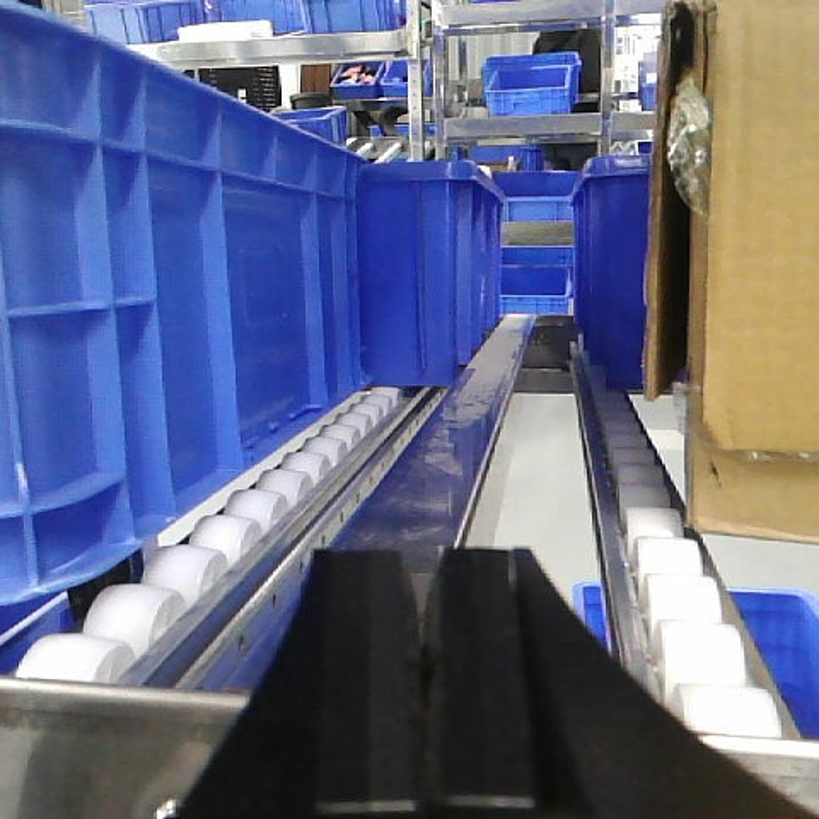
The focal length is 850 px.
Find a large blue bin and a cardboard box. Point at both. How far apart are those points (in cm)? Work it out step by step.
Large blue bin: at (127, 316), depth ≈ 28.5 cm
Cardboard box: at (809, 299), depth ≈ 28.4 cm
Offset in the image plane ≈ 22.8 cm
Depth offset = 28.5 - 28.4 = 0.1 cm
Distance = √(offset in the image plane² + depth offset²) = √(22.8² + 0.1²) = 22.8 cm
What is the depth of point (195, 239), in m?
0.32
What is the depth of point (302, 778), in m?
0.07
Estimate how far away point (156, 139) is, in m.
0.28
